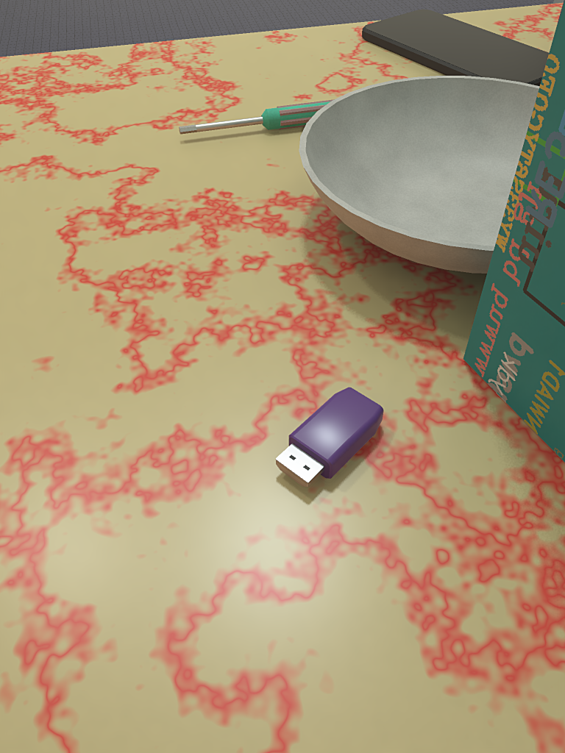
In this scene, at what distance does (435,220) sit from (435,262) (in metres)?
0.065

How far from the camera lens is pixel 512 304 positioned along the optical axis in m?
0.210

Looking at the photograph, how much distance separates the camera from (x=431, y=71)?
442mm

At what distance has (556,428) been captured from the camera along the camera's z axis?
0.211 meters

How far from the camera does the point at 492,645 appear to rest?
17.3 centimetres

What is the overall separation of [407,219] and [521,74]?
190 mm

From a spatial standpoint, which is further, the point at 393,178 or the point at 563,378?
the point at 393,178

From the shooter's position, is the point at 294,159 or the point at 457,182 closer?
the point at 457,182

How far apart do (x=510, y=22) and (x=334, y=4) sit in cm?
288.7

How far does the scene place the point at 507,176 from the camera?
1.096 ft

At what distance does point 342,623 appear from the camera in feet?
0.583

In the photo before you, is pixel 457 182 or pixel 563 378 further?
pixel 457 182

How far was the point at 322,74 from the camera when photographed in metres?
0.441

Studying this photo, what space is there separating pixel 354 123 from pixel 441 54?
0.529 ft

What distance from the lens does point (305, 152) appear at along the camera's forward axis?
0.286 m

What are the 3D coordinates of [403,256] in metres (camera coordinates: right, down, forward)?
(0.051, -0.051, 0.264)

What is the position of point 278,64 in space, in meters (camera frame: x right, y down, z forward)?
(-0.003, -0.226, 0.454)

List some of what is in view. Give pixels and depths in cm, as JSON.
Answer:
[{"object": "bowl", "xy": [422, 164], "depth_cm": 34.2}, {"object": "plug", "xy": [330, 437], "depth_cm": 21.0}]
